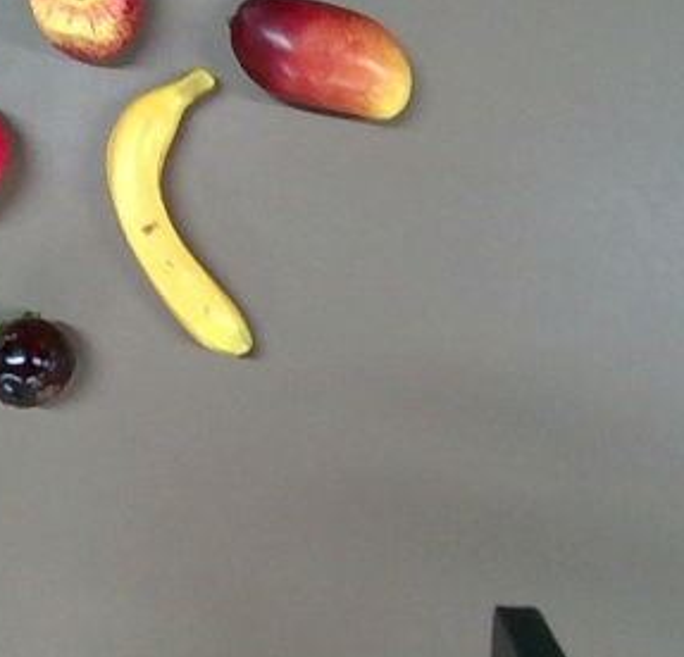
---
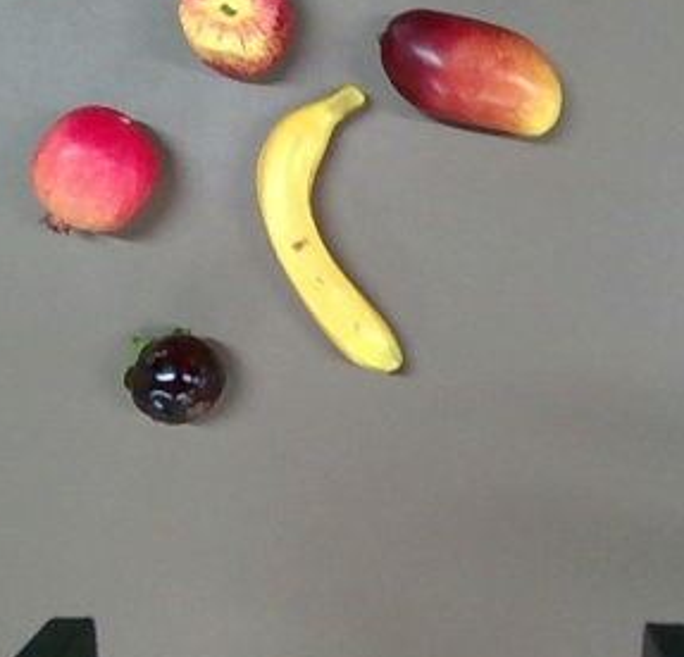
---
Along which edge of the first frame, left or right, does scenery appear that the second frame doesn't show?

right

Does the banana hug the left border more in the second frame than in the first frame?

no

